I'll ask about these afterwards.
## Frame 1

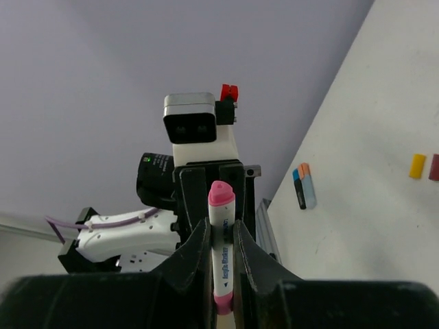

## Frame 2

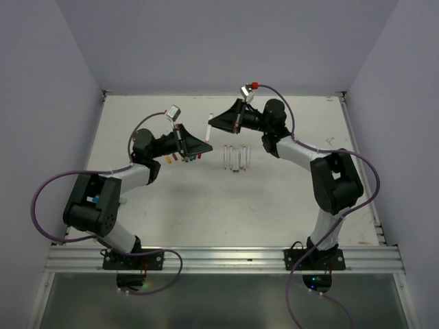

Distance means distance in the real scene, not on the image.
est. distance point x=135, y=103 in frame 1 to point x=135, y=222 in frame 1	358 mm.
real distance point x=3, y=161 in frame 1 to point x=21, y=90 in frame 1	226 mm.
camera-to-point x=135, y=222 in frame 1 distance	408 mm.
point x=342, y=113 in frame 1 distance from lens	548 mm.
